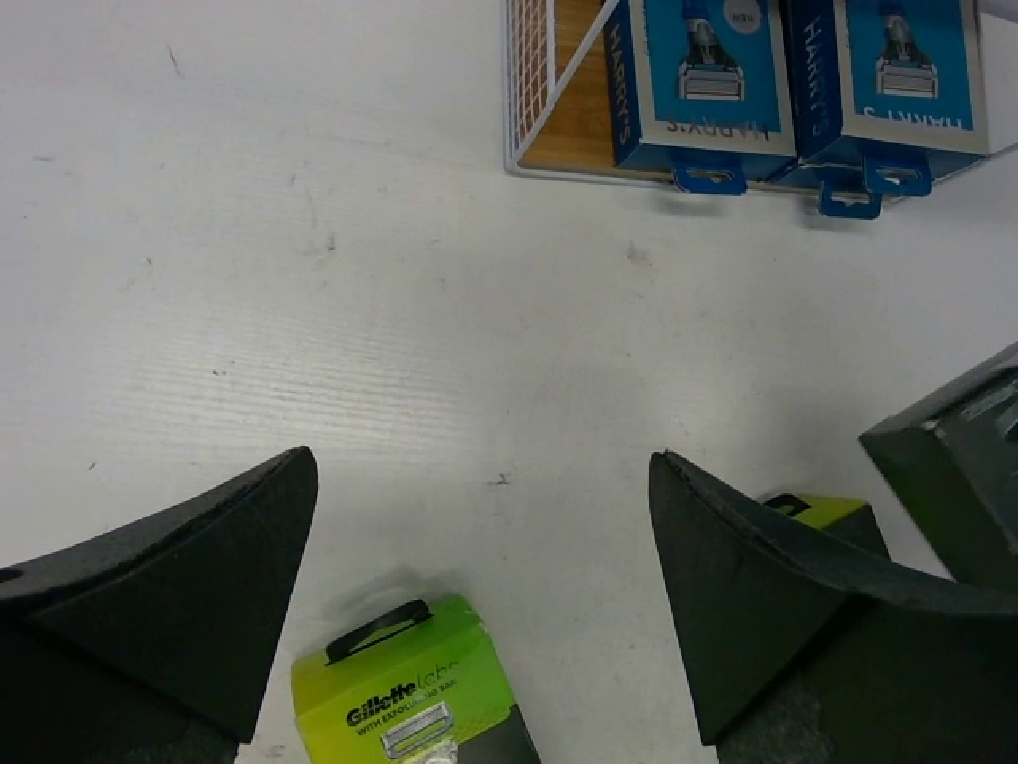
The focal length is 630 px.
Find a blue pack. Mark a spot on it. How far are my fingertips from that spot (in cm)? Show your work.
Where the fingertips would meet: at (484, 461), depth ≈ 14.9 cm
Blue pack: at (697, 72), depth ≈ 37.7 cm
Forward = object depth − fingertip depth = 37.7 − 14.9 = 22.8 cm
Right of the fingertips ≈ 12.2 cm
Down from the fingertips ≈ -20.9 cm
Straight-line distance = √(forward² + right² + down²) = √(22.8² + 12.2² + (-20.9)²) = 33.2 cm
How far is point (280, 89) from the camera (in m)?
0.36
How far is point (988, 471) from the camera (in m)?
0.21
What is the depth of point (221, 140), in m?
0.35
